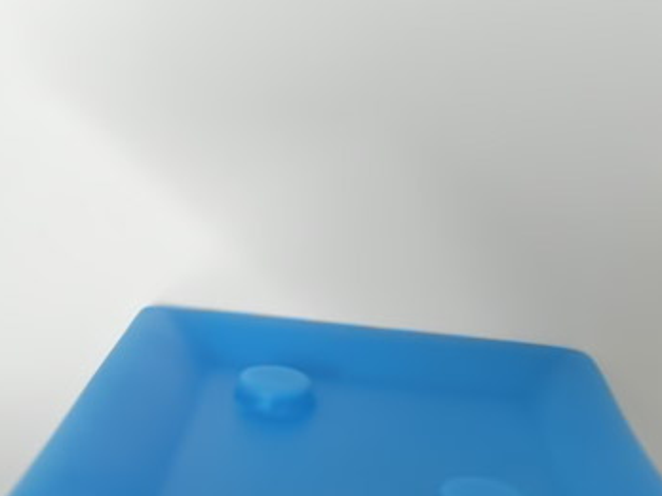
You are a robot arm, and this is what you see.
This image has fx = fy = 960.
Question: From the camera, how far is the spot at (183, 248)?
(A) 7.7 inches (B) 4.4 inches
Answer: B

Question: Which is closer: the spot at (478, 143), the spot at (37, 493)?
(A) the spot at (37, 493) (B) the spot at (478, 143)
Answer: A

Question: I want to know how far the spot at (564, 185) is from the camera.
(A) 2.2 inches (B) 1.1 inches (C) 4.2 inches
Answer: C

Question: From where this photo was taken, how far away is the spot at (406, 259)?
(A) 1.2 inches (B) 2.8 inches (C) 1.8 inches (D) 4.3 inches
Answer: D

Question: How far is the spot at (183, 248) away from the spot at (189, 139) (inches)?
Answer: 0.5 inches

Question: how far is it the spot at (37, 493) to the spot at (564, 185)
(A) 1.3 inches (B) 5.2 inches (C) 2.5 inches (D) 0.6 inches
Answer: C

Question: How far is the spot at (8, 362) to the spot at (478, 143)?
(A) 4.2 inches (B) 2.4 inches
Answer: B

